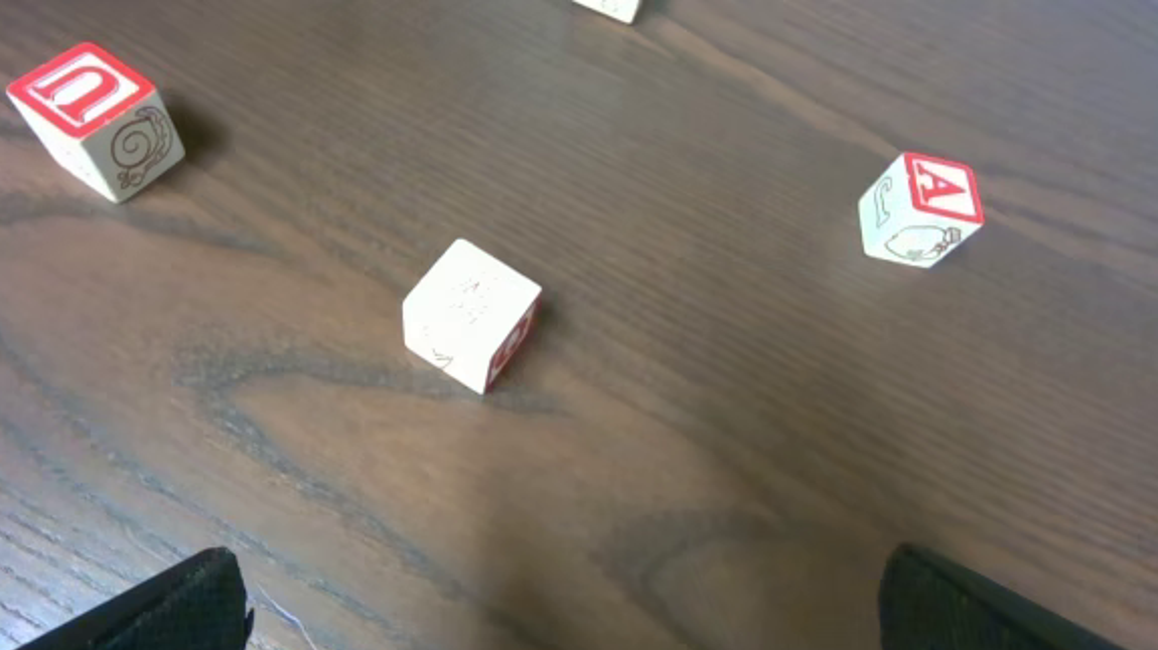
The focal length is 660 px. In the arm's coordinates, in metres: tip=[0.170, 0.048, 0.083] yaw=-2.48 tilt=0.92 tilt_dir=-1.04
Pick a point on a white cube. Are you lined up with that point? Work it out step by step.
White cube: at (89, 107)
Spot straight below the gripper: (493, 644)
Offset right in the image: about -0.132 m
Offset up in the image: about 0.143 m
Image right, in the arm's axes = (cos(yaw), sin(yaw)) = (cos(-2.48), sin(-2.48)) = (-0.789, -0.614)
Image up, in the arm's axes = (-sin(yaw), cos(yaw)) = (0.614, -0.789)
Move = offset right * image right + offset up * image up = -0.132 * (-0.789, -0.614) + 0.143 * (0.614, -0.789) = (0.192, -0.032) m
New position = tip + move = (0.170, 0.048) + (0.192, -0.032) = (0.362, 0.016) m
Distance to move = sqrt(0.192^2 + (-0.032)^2) = 0.195 m
Lined up (within 0.02 m)? 0.195 >= 0.02, so no
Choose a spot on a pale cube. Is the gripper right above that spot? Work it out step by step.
Pale cube: at (917, 208)
Spot straight below the gripper: (493, 644)
Offset right in the image: about 0.145 m
Offset up in the image: about 0.148 m
Image right, in the arm's axes = (cos(yaw), sin(yaw)) = (cos(-2.48), sin(-2.48)) = (-0.789, -0.614)
Image up, in the arm's axes = (-sin(yaw), cos(yaw)) = (0.614, -0.789)
Move = offset right * image right + offset up * image up = 0.145 * (-0.789, -0.614) + 0.148 * (0.614, -0.789) = (-0.024, -0.206) m
New position = tip + move = (0.170, 0.048) + (-0.024, -0.206) = (0.146, -0.158) m
Distance to move = sqrt((-0.024)^2 + (-0.206)^2) = 0.207 m
Lined up (within 0.02 m)? 0.207 >= 0.02, so no
